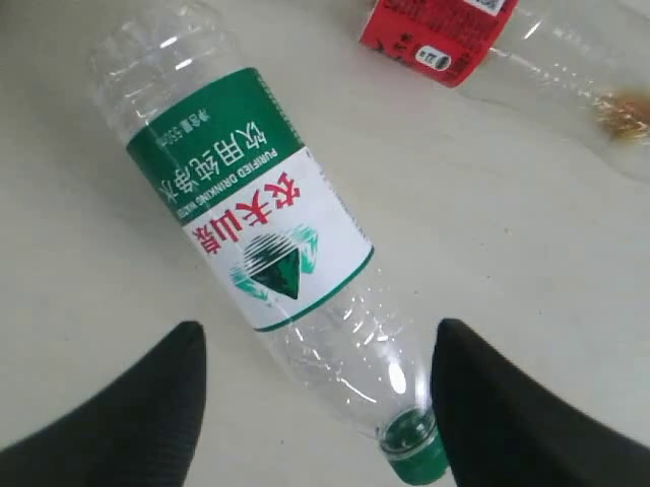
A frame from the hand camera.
1. Find the distance between the red-label bottle at (437,35) and the camera. In cm, please. A rough figure will do. Tell me briefly.
18 cm from the camera.
2. Which is closer: the green-label bottle at (255,224), the spot at (49,67)? Tell me briefly.
Closer: the green-label bottle at (255,224)
3. what is distance between the red-label bottle at (437,35) and the green-label bottle at (255,224)
In cm, please. A rough figure will do. Tell me briefly.
Roughly 10 cm.
4. Is the spot at (381,115) less than 19 cm away from where the picture was taken?
No
5. Depth order question: does the spot at (521,422) come after the spot at (603,209) going away from the camera?
No
6. Let me know whether the spot at (52,194) is farther from the camera than 30 cm.
No
7. Does the camera see the spot at (67,295) from a shorter distance than the spot at (352,318)?
No
